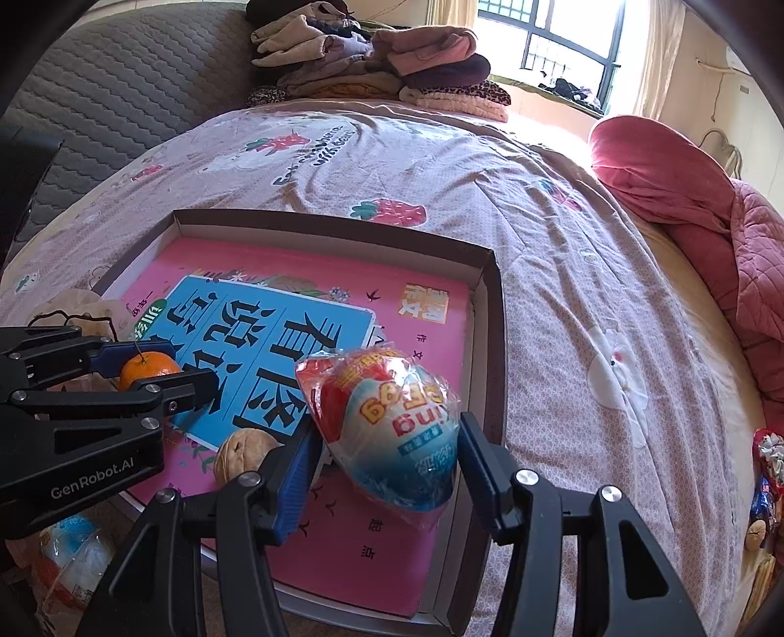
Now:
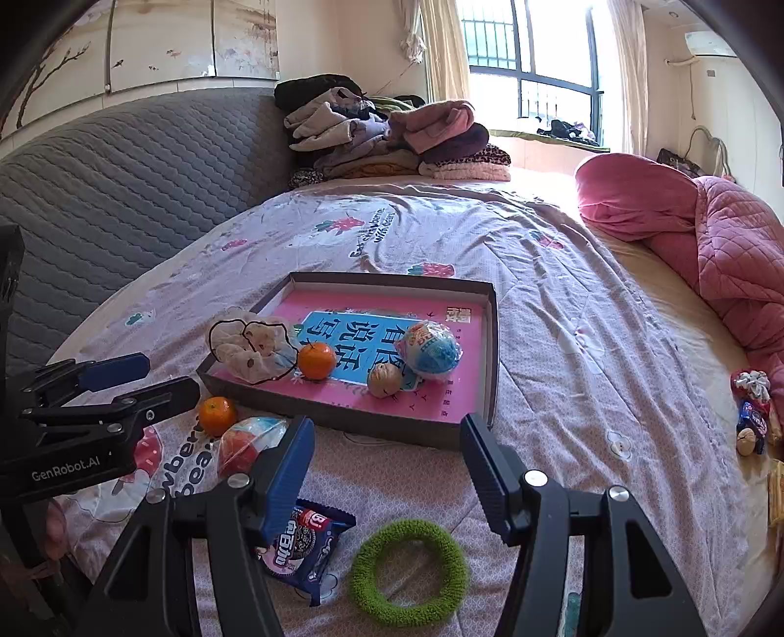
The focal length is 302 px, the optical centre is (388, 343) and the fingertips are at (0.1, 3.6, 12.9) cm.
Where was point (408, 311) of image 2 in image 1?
[334, 285]
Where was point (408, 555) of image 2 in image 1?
out of view
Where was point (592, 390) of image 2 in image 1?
[634, 485]
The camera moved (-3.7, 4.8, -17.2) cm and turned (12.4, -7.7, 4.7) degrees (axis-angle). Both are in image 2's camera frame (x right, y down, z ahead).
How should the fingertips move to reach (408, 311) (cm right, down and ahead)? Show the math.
Same point in image 1: (334, 285)
Lens distortion: small
Without the rotation = (334, 285) rotated by (-12.4, 7.7, -4.7) degrees = (374, 354)
Disparity in y = 354 - 311 = 43 px
Pixels from centre = 354 - 343 = 11 px
Depth = (focal length · move down - pixels from centre · move ahead) / disparity = (302 · 4.8 - 11 · (-17.2)) / 43 = (1449.6 - (-189.2)) / 43 = 1638.8 / 43 = 38.1 cm
Right of the camera = (x - centre x) · depth / focal length = (408 - 388) · 38.1 / 302 = 2.5 cm
Down from the camera = (y - centre y) · depth / focal length = (311 - 343) · 38.1 / 302 = -4.0 cm
Offset = (right, down, depth) - fingertips = (2.5, -4.0, 38.1) - (0.1, 3.6, 12.9) = (2.4, -7.6, 25.2) cm
Would closing now pinch that exact spot? no
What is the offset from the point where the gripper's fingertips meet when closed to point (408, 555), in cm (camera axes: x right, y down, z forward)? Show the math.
Same point in image 1: out of view, so can't triangulate
Estimated depth ≈ 16.4 cm
Right of the camera ≈ 1.3 cm
Down from the camera ≈ 14.1 cm
Offset = (right, down, depth) - fingertips = (1.3, 14.1, 16.4) - (0.1, 3.6, 12.9) = (1.2, 10.5, 3.5) cm
Would closing now pinch that exact spot? no
